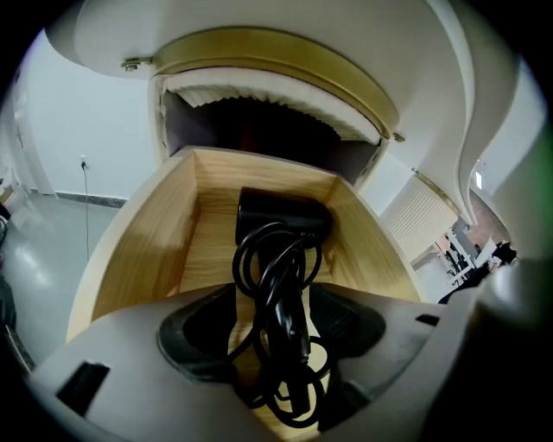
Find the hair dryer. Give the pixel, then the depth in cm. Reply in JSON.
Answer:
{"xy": [281, 216], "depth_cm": 13.3}

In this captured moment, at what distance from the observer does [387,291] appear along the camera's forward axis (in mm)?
91

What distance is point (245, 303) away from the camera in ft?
0.382

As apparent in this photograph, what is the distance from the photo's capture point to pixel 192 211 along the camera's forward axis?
0.141 m

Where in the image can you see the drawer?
(130, 258)

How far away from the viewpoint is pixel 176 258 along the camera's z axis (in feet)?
0.346

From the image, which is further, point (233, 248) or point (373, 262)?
point (233, 248)

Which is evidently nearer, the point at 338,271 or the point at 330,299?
the point at 330,299

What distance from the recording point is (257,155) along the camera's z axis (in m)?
0.138

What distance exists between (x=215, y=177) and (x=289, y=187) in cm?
9.4

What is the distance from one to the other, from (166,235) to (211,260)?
62mm

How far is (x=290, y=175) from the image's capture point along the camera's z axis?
0.524 ft

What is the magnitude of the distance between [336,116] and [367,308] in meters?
0.135

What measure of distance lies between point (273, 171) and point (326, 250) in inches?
5.30

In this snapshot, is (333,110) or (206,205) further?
(206,205)

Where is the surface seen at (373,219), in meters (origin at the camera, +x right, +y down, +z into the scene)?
(0.101, -0.001, 0.117)

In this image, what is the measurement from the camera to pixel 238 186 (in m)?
0.159

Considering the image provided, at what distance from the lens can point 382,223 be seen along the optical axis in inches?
4.57

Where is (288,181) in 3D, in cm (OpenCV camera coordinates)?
(1.5, -5.1, 16.5)
